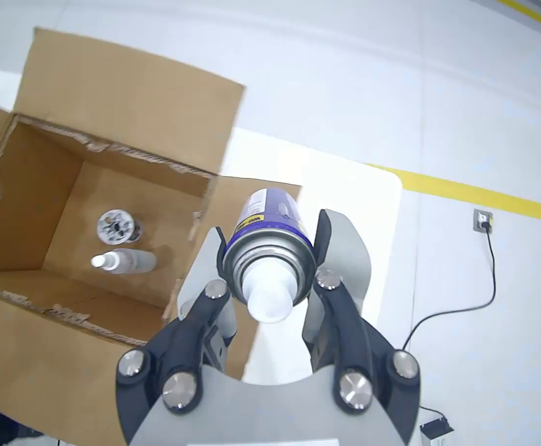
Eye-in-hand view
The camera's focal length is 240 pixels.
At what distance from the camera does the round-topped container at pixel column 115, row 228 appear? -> Somewhere near 15 inches.
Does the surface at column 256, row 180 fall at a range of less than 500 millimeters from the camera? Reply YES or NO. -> YES
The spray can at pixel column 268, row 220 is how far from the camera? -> It's 4 inches away.
